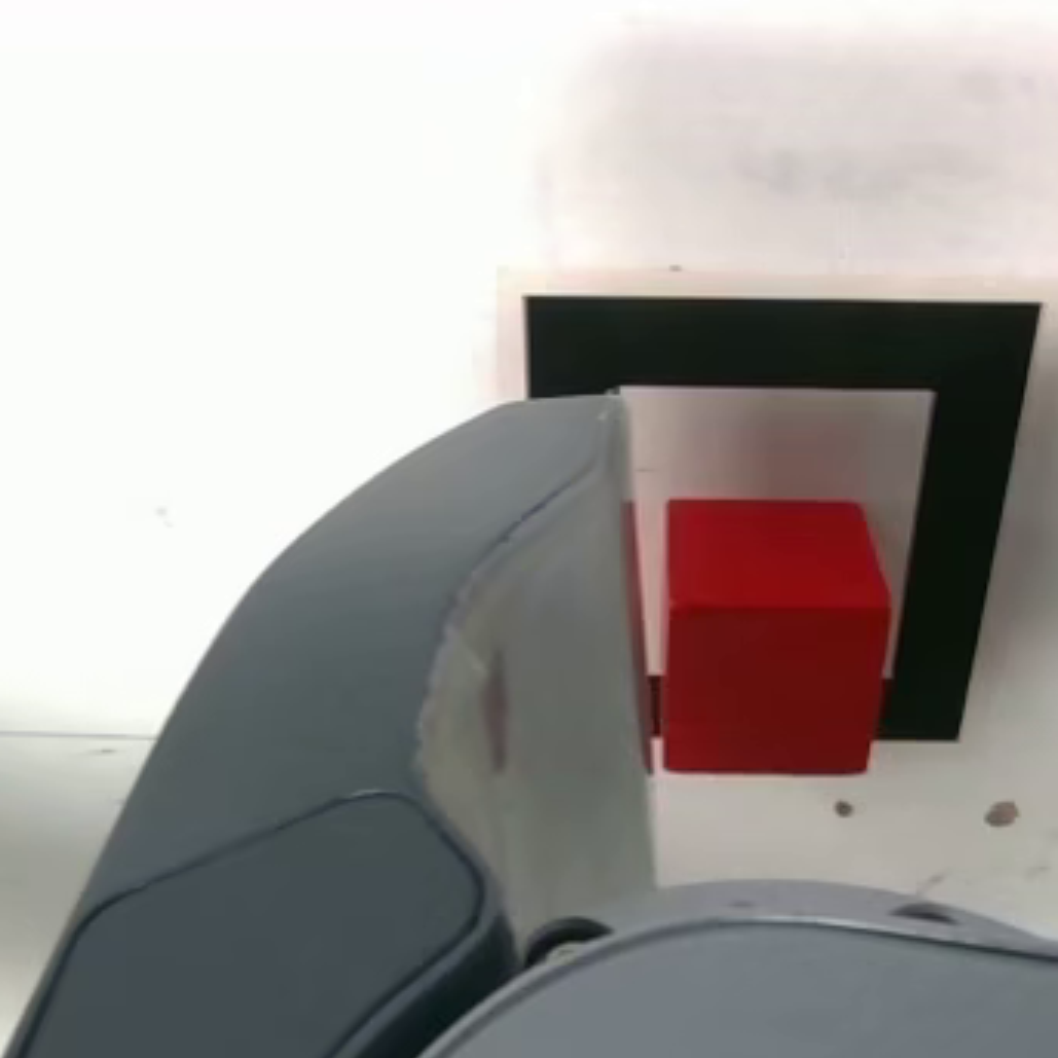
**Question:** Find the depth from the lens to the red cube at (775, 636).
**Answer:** approx. 21.8 cm

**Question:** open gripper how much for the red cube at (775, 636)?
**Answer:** approx. 4.0 cm

